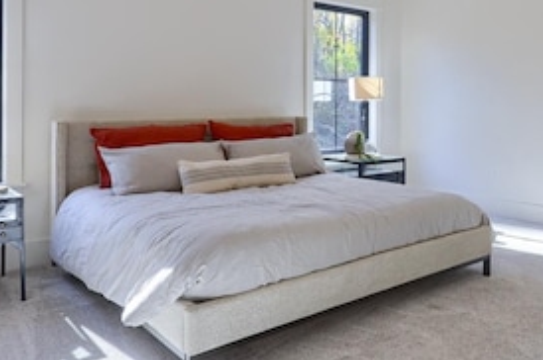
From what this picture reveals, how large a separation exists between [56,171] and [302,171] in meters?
1.70

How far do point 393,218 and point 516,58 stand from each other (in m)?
2.83

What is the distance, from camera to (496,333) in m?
2.74

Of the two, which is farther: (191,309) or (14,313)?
(14,313)

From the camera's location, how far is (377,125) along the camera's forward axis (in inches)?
236

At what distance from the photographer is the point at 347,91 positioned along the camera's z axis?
5.80 m

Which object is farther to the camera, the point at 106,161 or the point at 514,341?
the point at 106,161

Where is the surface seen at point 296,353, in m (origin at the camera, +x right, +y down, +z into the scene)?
(0.14, 0.78, 2.72)

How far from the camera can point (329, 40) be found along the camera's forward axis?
222 inches

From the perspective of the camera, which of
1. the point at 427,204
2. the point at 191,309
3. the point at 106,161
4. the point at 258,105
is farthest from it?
the point at 258,105

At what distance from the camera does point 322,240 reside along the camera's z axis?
2.81 m

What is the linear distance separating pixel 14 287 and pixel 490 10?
452 centimetres

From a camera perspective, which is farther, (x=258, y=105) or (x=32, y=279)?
(x=258, y=105)

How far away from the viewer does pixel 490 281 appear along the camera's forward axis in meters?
3.47

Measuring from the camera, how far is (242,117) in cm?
502

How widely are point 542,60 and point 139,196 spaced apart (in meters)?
3.64

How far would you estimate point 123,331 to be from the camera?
3.14 meters

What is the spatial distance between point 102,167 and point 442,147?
3.45 meters

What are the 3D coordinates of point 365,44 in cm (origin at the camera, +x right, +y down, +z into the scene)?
(105, -151, 596)

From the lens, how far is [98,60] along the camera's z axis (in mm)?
4329

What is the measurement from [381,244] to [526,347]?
0.88m

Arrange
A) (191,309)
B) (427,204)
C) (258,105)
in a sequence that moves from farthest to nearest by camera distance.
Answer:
(258,105)
(427,204)
(191,309)

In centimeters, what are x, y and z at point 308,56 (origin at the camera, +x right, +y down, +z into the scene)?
(37, -121, 532)
